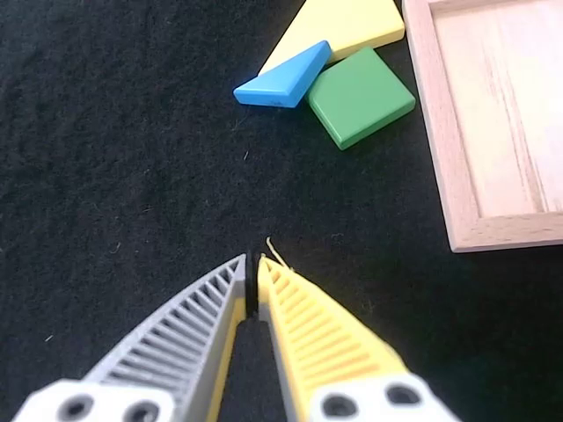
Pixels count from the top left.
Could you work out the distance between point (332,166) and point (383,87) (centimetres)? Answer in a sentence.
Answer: Point (332,166) and point (383,87) sit about 4.0 cm from each other.
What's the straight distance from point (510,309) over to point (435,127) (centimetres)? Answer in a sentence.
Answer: Measured in 3D, the distance from point (510,309) to point (435,127) is 7.3 cm.
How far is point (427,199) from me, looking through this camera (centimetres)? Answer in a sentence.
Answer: The distance between the lens and point (427,199) is 15.9 cm.
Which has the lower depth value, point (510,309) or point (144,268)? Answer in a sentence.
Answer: Between point (510,309) and point (144,268), the one closer to the camera is point (510,309).
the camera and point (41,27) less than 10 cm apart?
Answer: No
